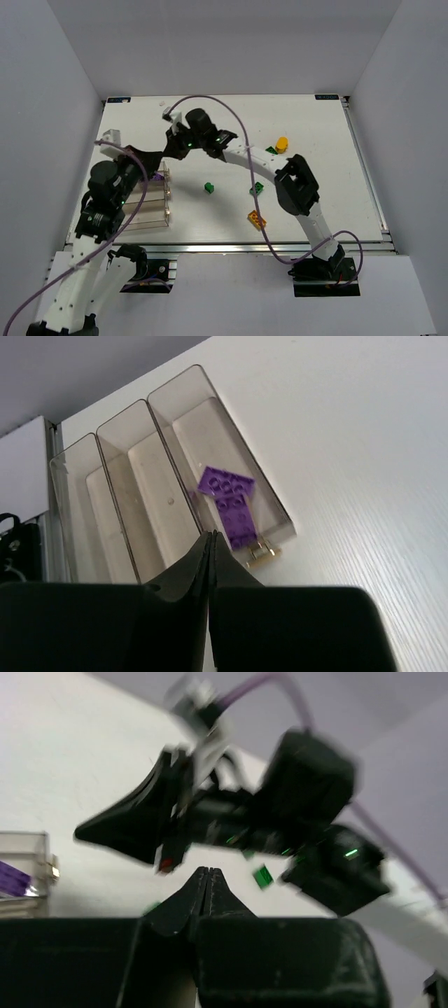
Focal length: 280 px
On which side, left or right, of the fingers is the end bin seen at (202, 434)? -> left
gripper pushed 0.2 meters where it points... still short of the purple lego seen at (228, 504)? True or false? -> false
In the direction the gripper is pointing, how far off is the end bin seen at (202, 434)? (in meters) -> 0.227 meters
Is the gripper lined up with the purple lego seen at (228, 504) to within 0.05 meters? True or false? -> false
